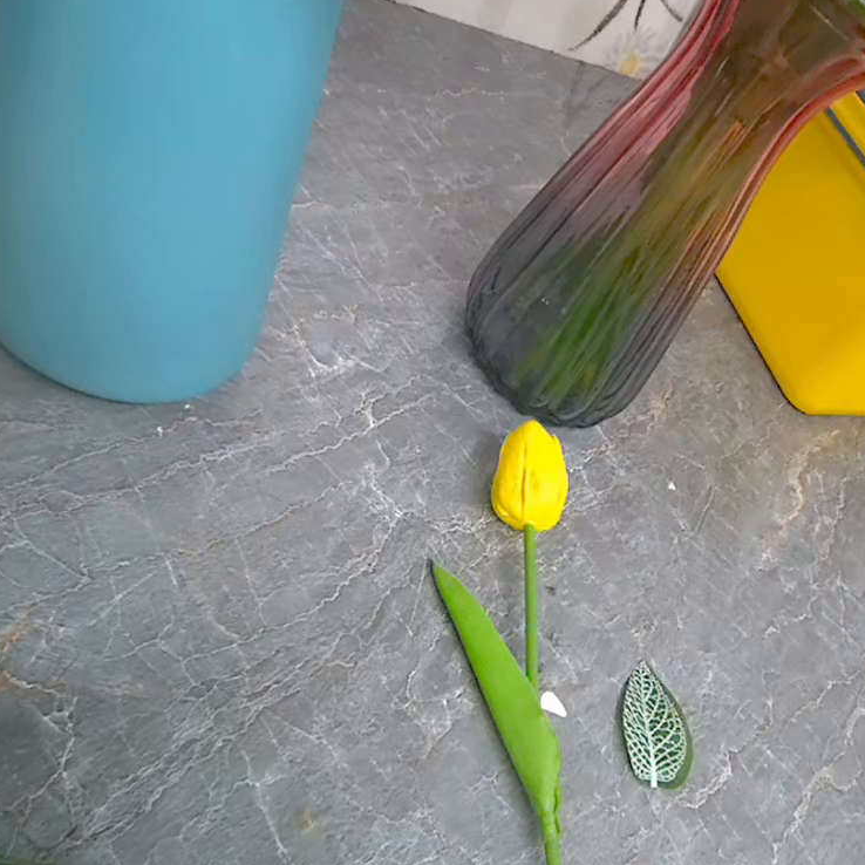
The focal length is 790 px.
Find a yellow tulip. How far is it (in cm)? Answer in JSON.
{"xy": [535, 472], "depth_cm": 34.1}
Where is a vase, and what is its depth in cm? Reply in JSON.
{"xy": [597, 267], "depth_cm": 34.4}
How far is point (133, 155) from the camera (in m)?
0.213
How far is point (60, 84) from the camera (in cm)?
20.2
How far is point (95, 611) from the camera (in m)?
0.245
